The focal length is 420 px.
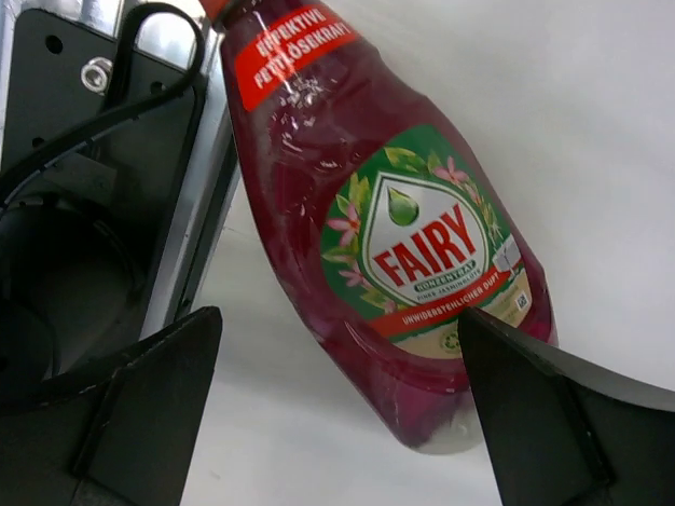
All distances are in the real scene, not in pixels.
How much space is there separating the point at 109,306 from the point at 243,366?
3.12 inches

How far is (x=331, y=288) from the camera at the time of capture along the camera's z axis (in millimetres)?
157

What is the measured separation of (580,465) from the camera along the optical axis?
72 millimetres

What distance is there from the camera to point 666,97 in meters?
0.170

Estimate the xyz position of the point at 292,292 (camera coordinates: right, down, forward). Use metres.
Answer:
(-0.017, 0.016, 0.165)

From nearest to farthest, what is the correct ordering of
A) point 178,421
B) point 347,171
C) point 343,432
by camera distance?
point 178,421, point 347,171, point 343,432

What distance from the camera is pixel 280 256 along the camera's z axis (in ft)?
0.510

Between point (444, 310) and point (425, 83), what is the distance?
9.1 centimetres

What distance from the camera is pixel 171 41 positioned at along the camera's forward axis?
163 millimetres

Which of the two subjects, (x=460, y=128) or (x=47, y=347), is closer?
(x=47, y=347)

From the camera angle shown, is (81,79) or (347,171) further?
(81,79)

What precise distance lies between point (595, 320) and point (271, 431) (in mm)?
188

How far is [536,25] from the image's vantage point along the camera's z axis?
16.1cm

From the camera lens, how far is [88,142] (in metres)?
0.174

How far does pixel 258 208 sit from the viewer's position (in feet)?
0.493

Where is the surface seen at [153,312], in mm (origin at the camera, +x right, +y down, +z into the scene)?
(-95, 31, 218)

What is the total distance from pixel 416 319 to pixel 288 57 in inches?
3.83

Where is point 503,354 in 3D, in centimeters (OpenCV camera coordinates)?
(4.2, 2.6, 10.6)

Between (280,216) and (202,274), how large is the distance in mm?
81

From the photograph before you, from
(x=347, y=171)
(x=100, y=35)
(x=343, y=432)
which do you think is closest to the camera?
(x=347, y=171)

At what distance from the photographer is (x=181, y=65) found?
0.541 ft

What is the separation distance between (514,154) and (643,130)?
5.3 centimetres
